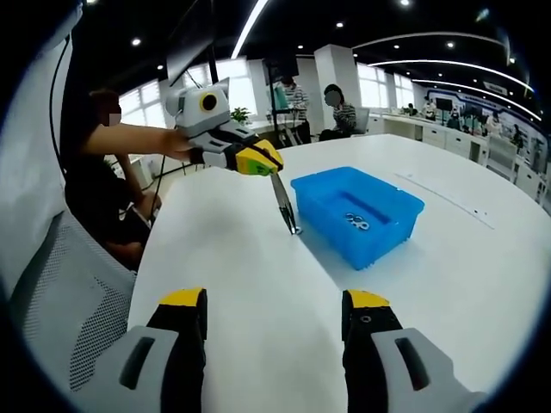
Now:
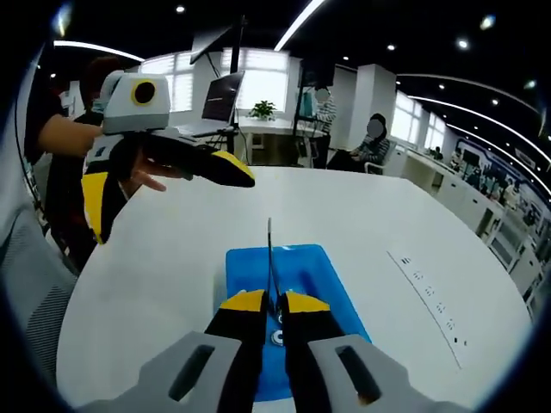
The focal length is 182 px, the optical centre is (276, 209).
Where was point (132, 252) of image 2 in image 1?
[193, 228]
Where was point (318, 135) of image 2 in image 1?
[298, 124]
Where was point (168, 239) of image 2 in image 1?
[224, 208]
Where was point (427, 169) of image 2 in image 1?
[406, 125]
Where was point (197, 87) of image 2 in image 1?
[168, 114]
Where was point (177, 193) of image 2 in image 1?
[209, 184]
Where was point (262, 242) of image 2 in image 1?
hidden
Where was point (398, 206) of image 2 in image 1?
[390, 150]
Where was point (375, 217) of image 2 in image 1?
[376, 159]
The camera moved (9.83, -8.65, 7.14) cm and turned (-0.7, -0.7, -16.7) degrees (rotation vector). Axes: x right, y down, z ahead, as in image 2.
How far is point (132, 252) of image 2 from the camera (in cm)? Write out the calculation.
Same point in image 1: (193, 228)
Lens distortion: too large to triangulate
Depth by eye ~ 22.9 cm
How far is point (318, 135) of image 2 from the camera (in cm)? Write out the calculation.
Same point in image 1: (298, 124)
Lens distortion: too large to triangulate
Depth by eye ~ 196.8 cm
